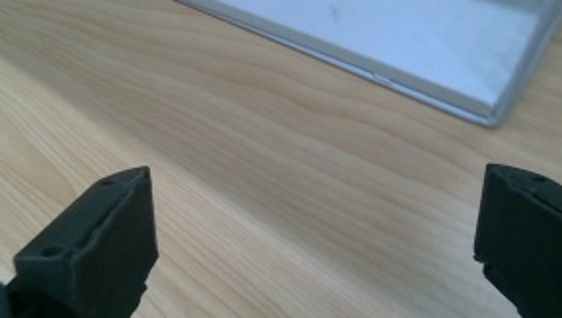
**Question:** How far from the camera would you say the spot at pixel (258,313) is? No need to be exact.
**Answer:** Approximately 6 inches

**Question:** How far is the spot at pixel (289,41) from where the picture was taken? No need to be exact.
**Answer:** Approximately 9 inches

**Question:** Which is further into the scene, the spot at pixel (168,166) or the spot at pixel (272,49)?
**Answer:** The spot at pixel (272,49)

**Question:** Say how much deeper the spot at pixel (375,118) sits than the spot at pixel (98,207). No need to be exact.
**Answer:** Approximately 5 inches

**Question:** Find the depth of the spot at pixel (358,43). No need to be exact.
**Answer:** Approximately 9 inches

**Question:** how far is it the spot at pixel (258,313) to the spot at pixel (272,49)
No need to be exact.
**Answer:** Approximately 6 inches

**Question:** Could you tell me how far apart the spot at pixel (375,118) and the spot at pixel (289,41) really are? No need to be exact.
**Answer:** Approximately 3 inches

